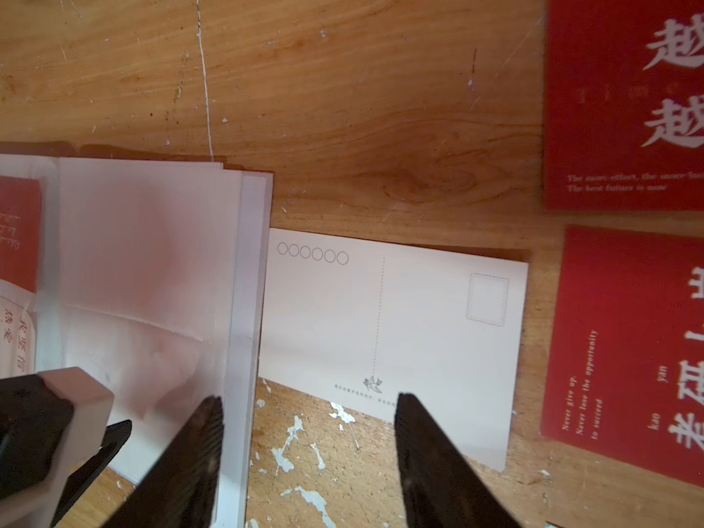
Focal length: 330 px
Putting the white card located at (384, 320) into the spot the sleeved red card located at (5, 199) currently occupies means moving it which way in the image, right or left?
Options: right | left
left
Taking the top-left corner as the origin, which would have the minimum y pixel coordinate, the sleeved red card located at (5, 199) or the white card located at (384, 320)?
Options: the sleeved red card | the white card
the sleeved red card
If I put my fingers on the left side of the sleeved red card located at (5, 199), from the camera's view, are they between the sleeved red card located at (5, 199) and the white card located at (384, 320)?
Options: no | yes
no
